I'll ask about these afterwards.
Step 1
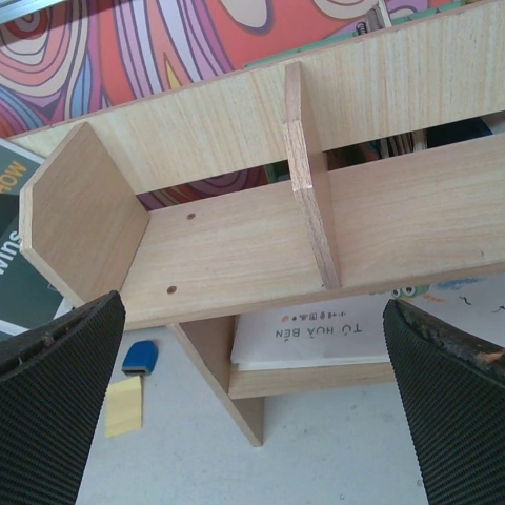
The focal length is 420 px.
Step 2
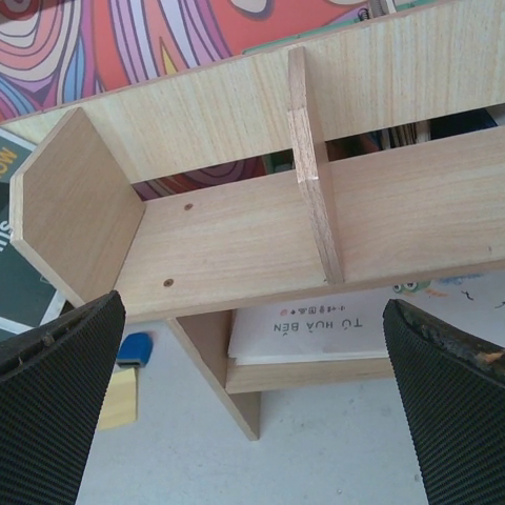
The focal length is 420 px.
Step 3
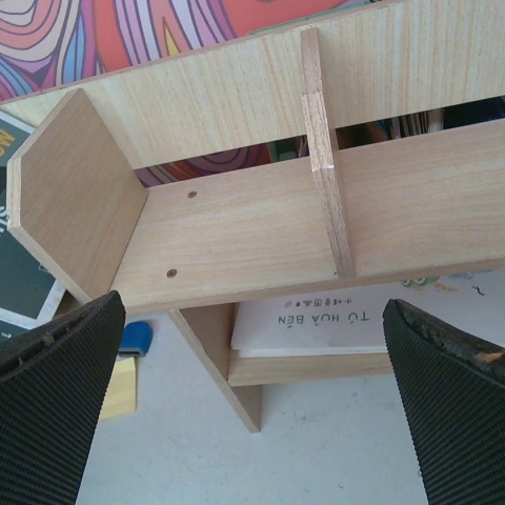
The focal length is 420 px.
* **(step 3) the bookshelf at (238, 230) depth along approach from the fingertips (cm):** 14.3
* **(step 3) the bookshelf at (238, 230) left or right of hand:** left
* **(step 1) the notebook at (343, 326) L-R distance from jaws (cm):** 8.2 to the right
